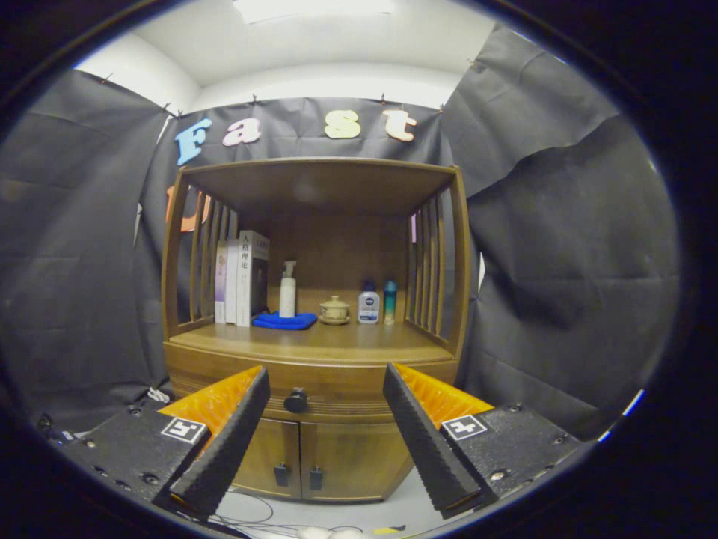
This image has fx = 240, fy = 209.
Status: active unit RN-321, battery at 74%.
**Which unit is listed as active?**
The active unit is RN-321.

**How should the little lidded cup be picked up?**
Hold it gently from underneath and keep it level so the lid doesn't slide off.

**Please tell me the depth of the drawer knob at (295, 400) as seen from the camera. Report lengths in mm. Roughly is fine. Just the number.**
296

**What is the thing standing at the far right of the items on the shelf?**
It's a slim teal bottle.

**Can you tell how far the wooden cabinet at (312, 352) is from the camera (mm)? Roughly is fine. Just the number.**
384

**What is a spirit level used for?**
It shows whether a surface is perfectly horizontal or vertical.

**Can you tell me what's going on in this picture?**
A two-fingered gripper faces a wooden cabinet holding books, bottles, a blue cloth and a lidded cup, with dark sheets and colourful letters hung around it.

